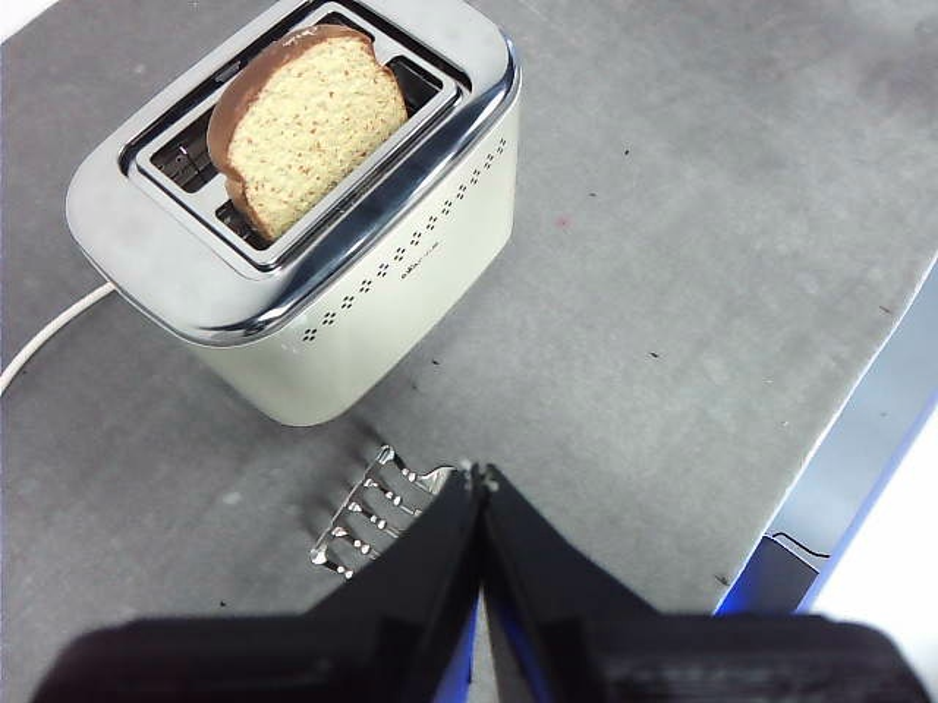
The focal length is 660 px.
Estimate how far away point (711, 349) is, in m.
0.508
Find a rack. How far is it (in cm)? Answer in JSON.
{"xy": [378, 510], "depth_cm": 46.7}
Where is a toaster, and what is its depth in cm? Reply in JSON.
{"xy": [315, 220], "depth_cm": 34.5}
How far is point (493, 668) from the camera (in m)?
0.423
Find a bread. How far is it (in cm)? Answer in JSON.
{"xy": [311, 123], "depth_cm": 33.6}
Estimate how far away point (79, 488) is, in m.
0.479
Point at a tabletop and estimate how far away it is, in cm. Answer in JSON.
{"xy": [704, 293], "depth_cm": 52.6}
